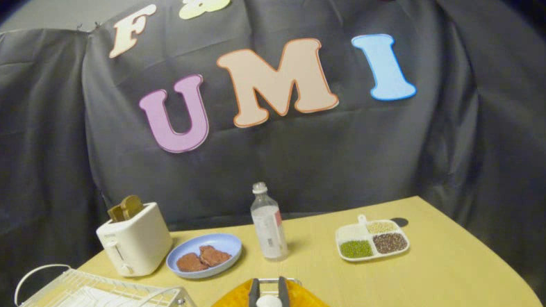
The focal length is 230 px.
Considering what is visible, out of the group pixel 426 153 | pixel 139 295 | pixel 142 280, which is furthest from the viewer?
pixel 426 153

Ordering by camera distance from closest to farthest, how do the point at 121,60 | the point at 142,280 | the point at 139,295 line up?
the point at 139,295
the point at 142,280
the point at 121,60

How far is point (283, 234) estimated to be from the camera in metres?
0.48

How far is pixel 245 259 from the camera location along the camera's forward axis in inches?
19.59

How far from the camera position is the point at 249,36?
2.505 feet

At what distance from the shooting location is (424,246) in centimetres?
37.7

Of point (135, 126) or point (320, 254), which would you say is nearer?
point (320, 254)

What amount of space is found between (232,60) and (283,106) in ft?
0.93

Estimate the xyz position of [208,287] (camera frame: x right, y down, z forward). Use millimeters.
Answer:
(-142, 324, 396)

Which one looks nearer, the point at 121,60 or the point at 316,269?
the point at 316,269

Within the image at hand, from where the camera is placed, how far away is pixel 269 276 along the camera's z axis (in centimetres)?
40.9

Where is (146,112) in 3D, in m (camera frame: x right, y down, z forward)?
(-0.523, -0.218, 0.841)

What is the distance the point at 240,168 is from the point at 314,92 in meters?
0.41

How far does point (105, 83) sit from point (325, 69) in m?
1.01

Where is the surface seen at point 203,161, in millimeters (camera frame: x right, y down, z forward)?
(-262, 29, 831)

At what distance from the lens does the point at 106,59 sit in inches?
33.42

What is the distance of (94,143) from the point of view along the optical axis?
893 millimetres

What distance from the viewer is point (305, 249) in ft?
1.63

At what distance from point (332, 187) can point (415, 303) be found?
558mm

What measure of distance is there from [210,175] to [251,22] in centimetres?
71.7

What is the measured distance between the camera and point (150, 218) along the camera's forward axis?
1.868ft

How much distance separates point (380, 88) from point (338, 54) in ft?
0.66
